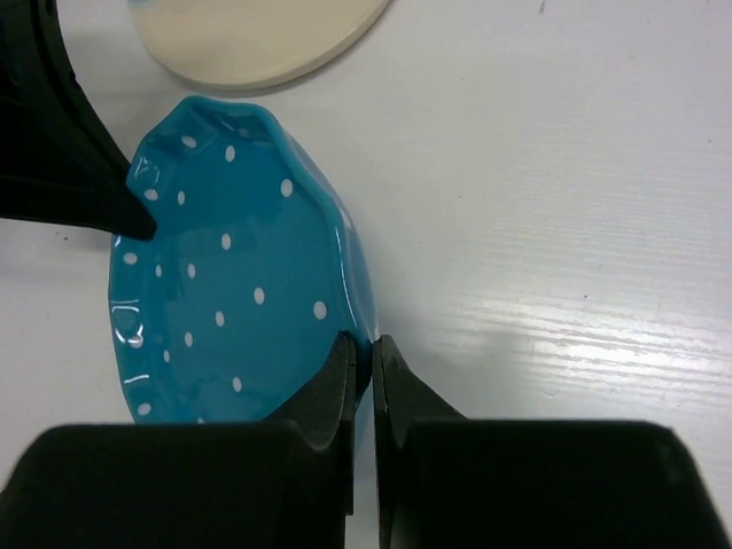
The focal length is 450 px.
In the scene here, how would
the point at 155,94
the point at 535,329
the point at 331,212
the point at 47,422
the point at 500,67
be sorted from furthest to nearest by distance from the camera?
1. the point at 155,94
2. the point at 47,422
3. the point at 500,67
4. the point at 535,329
5. the point at 331,212

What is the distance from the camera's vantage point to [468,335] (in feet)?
0.741

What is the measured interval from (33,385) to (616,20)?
41.2 centimetres

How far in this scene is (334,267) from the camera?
0.159 m

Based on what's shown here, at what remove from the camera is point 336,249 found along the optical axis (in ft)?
0.516

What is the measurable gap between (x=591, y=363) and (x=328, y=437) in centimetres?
18.1

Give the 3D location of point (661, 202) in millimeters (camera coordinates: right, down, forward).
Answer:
(143, -35, 213)

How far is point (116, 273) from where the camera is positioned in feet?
0.841

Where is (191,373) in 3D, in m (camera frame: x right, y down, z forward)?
(-0.090, 0.051, 0.232)

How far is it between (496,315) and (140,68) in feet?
0.971

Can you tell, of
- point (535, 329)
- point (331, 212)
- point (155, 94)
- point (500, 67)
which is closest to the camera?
point (331, 212)

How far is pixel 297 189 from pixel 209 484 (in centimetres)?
15.5

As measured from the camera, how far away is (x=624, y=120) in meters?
0.225

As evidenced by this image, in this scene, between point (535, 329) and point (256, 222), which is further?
point (535, 329)

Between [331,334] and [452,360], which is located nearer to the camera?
[331,334]

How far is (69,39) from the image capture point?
0.345 meters

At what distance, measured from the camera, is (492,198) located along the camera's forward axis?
0.773ft

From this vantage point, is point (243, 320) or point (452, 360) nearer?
point (243, 320)

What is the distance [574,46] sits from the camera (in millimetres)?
239

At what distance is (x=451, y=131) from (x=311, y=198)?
0.114 meters

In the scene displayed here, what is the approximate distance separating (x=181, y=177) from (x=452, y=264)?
0.145 m

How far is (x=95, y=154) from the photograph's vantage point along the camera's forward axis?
221 mm

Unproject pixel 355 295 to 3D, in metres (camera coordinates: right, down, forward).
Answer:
(-0.004, 0.007, 0.152)
